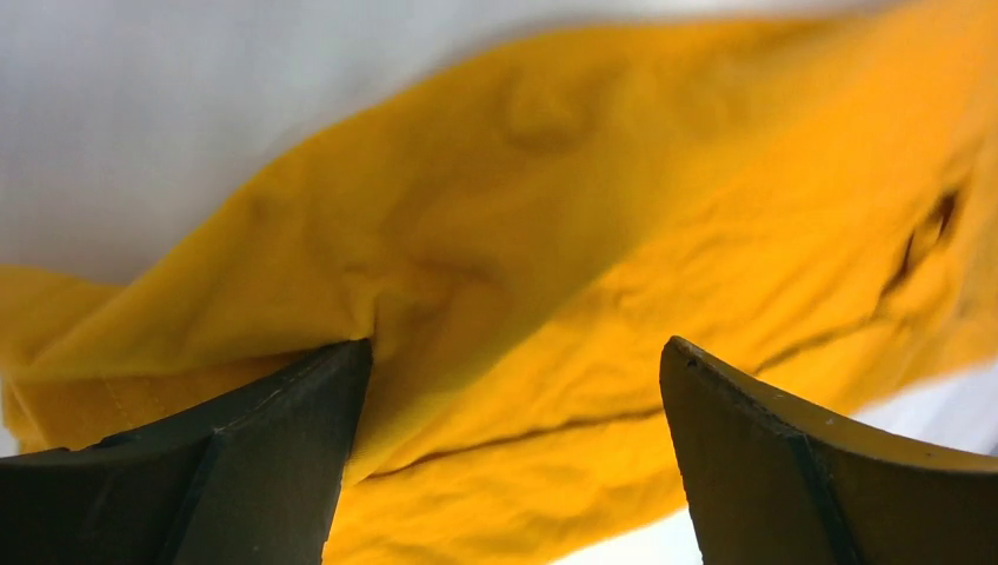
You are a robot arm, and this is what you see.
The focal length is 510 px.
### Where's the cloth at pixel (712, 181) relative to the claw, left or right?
Going by the photo, right.

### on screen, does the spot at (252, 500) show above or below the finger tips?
The spot at (252, 500) appears below the finger tips in the image.

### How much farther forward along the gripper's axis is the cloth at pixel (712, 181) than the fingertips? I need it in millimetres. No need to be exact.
About 59 millimetres.

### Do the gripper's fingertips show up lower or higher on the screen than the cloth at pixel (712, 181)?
In the frame, the gripper's fingertips appear lower than the cloth at pixel (712, 181).

